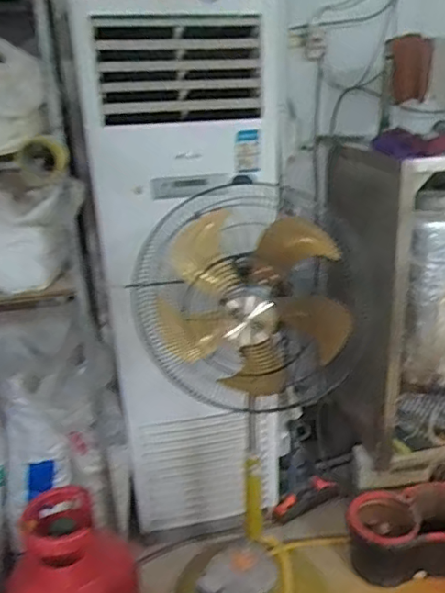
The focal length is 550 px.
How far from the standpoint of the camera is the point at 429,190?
1.675 meters

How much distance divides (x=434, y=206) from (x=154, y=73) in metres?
0.901

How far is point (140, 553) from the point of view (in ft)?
6.297

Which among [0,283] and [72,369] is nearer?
[0,283]

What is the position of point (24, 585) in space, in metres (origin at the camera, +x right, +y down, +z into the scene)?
(-0.457, 0.667, 1.251)

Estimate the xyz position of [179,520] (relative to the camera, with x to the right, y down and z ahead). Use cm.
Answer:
(-15.5, 80.6, 193.5)

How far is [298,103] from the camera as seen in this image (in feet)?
6.130

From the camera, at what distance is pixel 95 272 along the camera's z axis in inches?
74.96

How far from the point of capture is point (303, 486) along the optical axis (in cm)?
212.0

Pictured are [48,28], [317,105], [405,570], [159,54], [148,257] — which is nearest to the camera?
[148,257]

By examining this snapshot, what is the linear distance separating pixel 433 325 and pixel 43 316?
1296 millimetres

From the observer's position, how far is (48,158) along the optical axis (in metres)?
1.370

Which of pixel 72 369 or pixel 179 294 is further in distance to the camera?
pixel 72 369

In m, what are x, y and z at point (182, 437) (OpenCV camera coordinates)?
(-0.135, 0.472, 1.818)

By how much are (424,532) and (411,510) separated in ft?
0.252

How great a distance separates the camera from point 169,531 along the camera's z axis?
6.358 ft

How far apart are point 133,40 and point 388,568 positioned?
1742 mm

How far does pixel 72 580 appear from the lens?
1270 mm

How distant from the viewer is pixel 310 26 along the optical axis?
1.796m

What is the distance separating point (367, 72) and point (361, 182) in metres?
0.461

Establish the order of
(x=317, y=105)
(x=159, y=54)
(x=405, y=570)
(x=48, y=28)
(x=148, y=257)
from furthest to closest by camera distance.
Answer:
1. (x=317, y=105)
2. (x=405, y=570)
3. (x=159, y=54)
4. (x=48, y=28)
5. (x=148, y=257)

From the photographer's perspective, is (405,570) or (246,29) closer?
(246,29)

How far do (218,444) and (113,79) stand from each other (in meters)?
1.160
